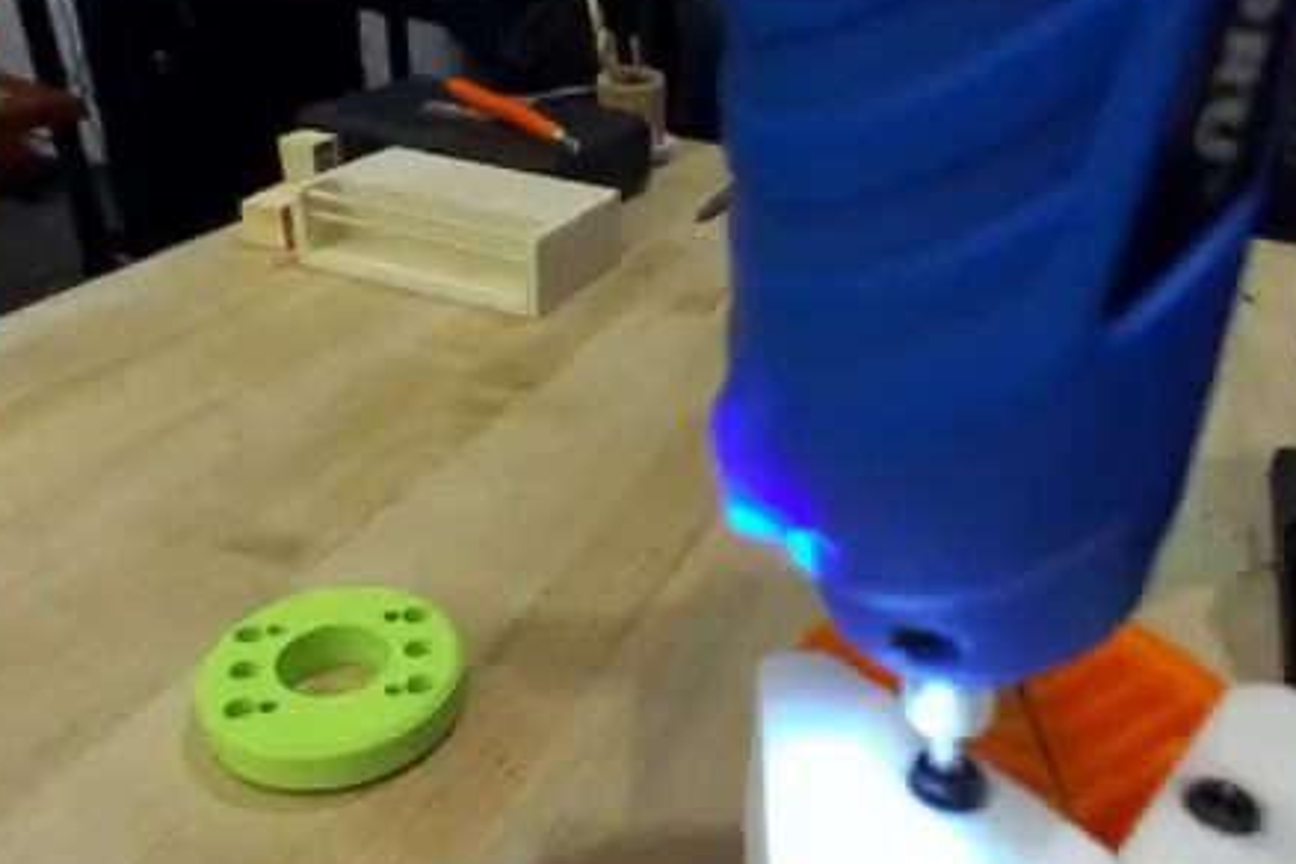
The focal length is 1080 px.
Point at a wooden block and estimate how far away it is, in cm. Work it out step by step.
Position in the image: (474, 235)
Edge pixels: (297, 198), (616, 262)
Size in the image = sqrt((616 - 297)^2 + (262 - 198)^2) = 325 px
Actual size ≈ 21.2 cm
Depth = focal length * actual size / size in the image = 1080 * 21.2 / 325 = 70.4 cm
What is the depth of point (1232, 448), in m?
0.585
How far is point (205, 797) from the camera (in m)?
0.348
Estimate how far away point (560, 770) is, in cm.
36.6
